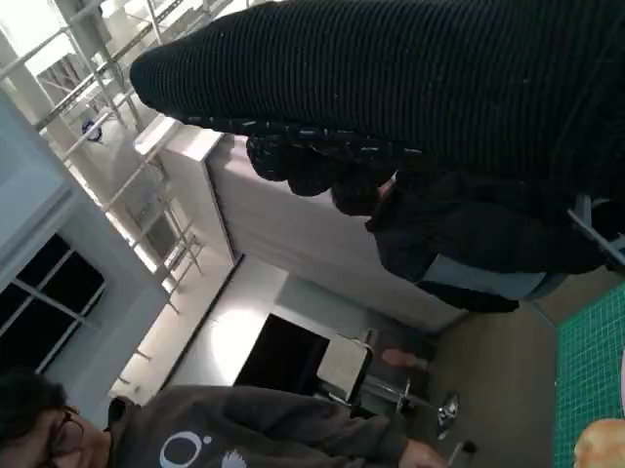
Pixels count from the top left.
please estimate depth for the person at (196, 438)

About 646 millimetres from the camera.

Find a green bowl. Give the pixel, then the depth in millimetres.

The camera can't see the green bowl from here.

